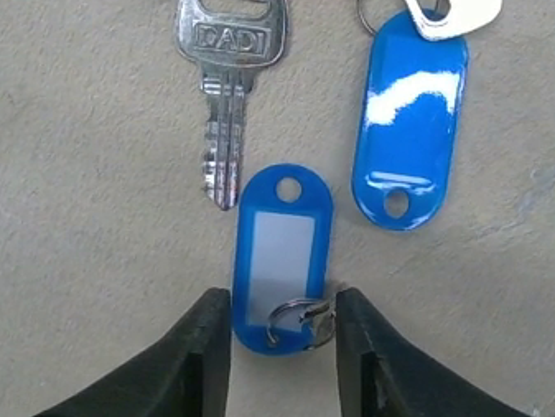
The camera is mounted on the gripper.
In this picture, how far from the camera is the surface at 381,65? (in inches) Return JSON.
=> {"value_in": 5.6}
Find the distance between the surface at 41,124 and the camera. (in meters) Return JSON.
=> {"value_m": 0.150}
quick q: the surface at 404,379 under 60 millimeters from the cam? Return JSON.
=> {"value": false}
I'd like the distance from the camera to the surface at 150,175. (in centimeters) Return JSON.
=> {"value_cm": 15.4}
